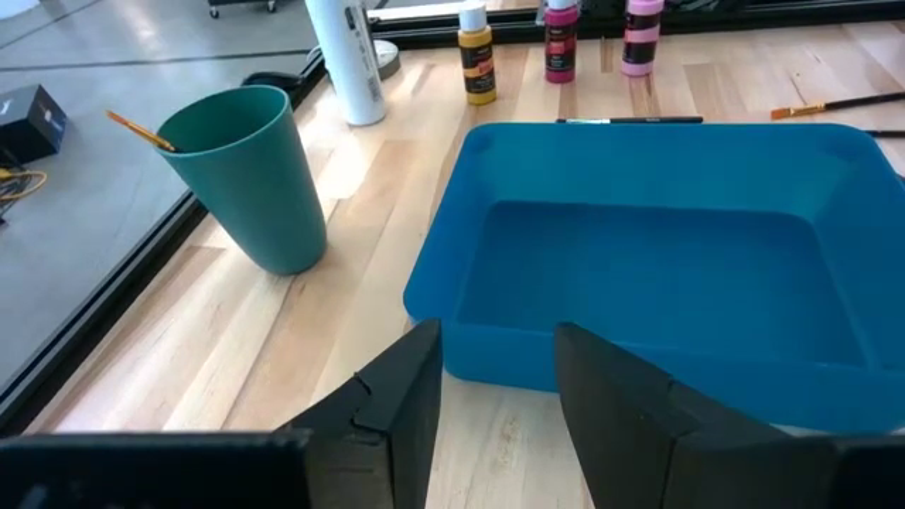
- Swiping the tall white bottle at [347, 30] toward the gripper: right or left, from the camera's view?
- right
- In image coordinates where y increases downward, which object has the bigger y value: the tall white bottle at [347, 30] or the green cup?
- the green cup
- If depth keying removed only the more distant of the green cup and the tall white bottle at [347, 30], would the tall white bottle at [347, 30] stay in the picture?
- no
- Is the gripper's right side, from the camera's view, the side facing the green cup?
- no
